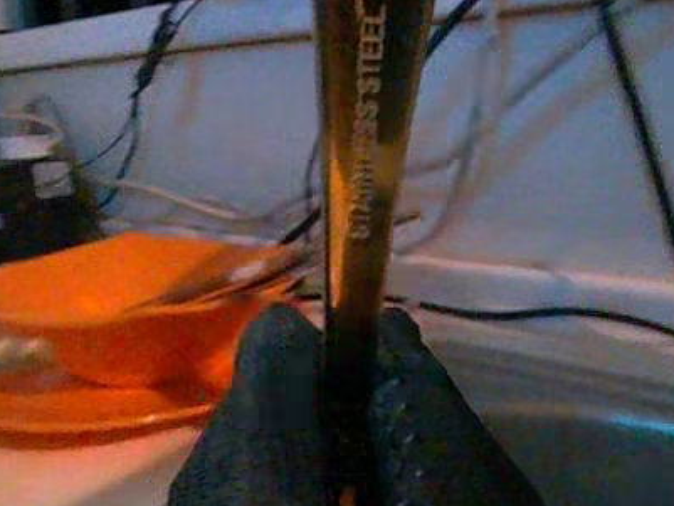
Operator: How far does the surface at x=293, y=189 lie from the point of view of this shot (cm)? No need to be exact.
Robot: 53 centimetres
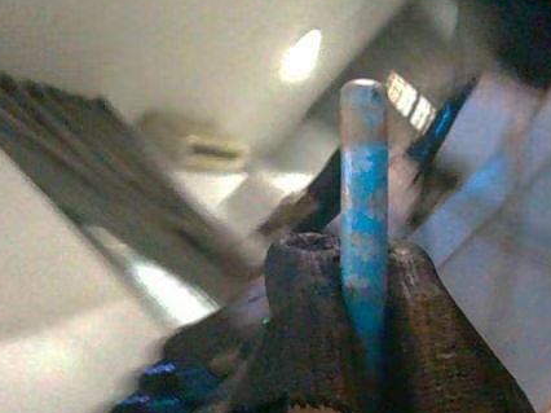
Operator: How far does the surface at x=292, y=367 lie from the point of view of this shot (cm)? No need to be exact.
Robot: 6 centimetres
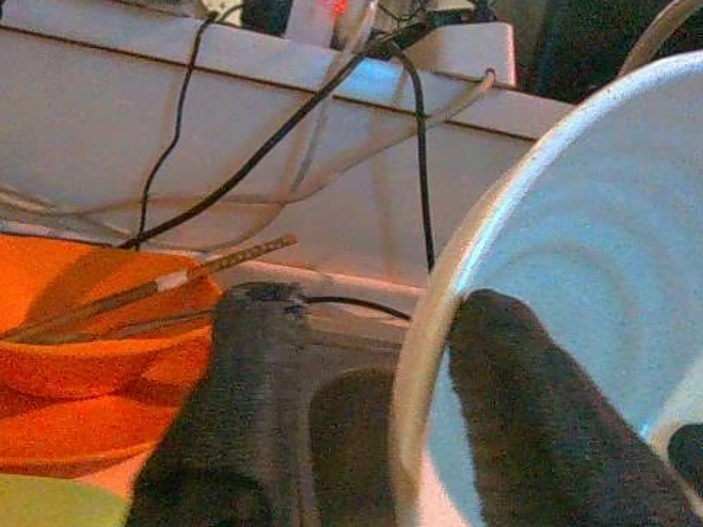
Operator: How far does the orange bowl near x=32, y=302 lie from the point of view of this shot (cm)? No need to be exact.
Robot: 39 centimetres
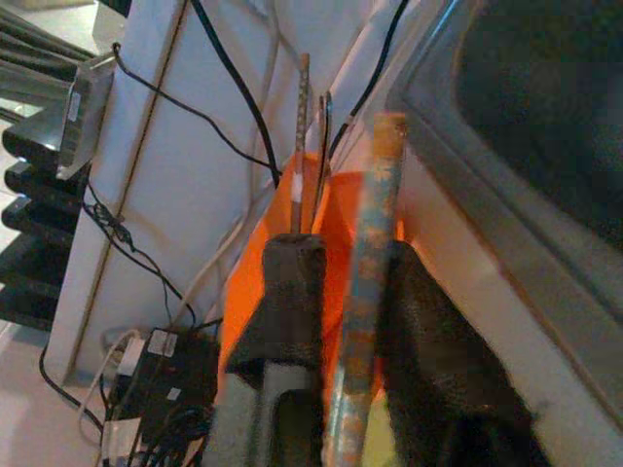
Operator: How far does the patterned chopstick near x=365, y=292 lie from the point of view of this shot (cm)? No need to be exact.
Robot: 8 centimetres
